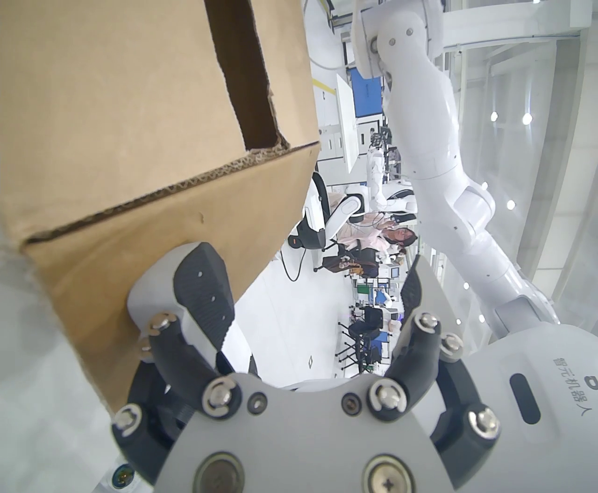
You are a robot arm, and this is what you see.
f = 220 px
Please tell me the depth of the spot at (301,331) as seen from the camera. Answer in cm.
251
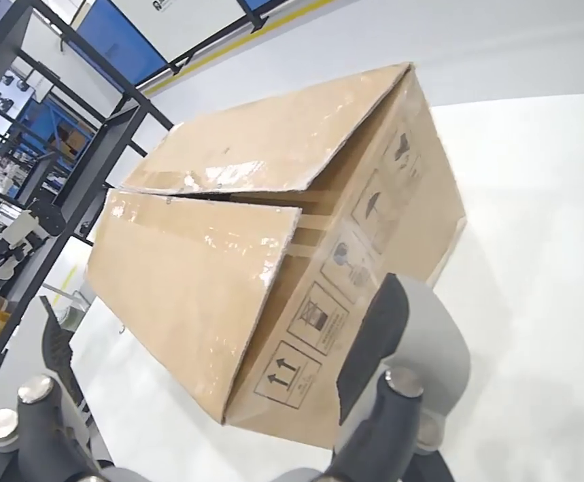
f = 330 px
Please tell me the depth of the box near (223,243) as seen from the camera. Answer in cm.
21
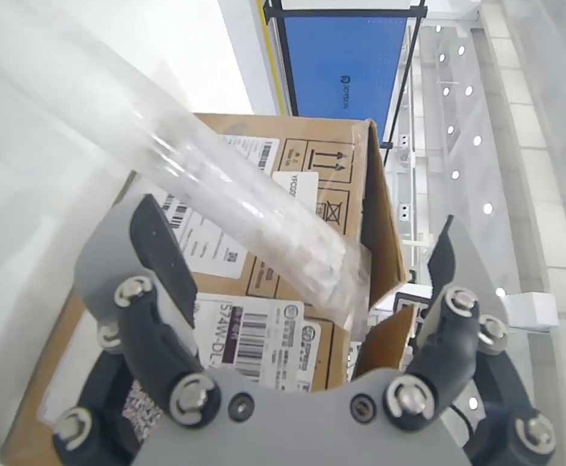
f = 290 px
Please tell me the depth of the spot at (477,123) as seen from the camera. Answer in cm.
899
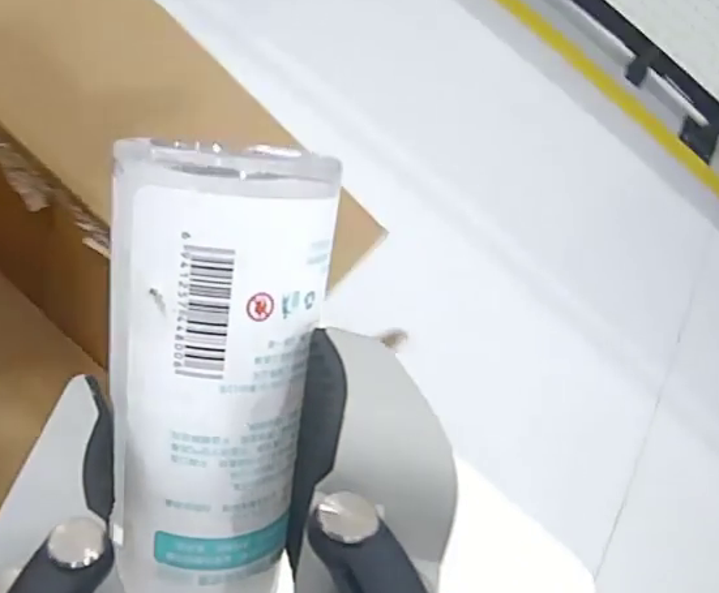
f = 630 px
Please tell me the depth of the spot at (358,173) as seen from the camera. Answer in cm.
153
